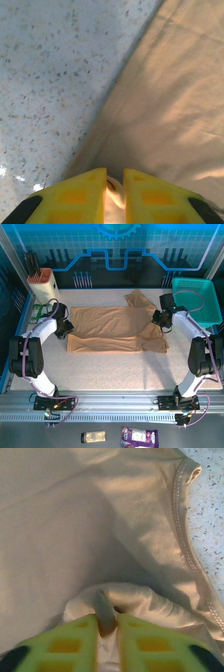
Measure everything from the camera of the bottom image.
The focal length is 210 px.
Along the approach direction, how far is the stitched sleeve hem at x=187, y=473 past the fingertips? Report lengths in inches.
Approximately 4.4 inches.
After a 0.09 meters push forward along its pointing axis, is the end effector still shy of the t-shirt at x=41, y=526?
Yes
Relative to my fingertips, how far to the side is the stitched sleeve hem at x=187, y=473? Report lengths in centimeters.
Roughly 6.7 centimeters to the right for the stitched sleeve hem at x=187, y=473.
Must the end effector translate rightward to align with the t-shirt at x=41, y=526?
No
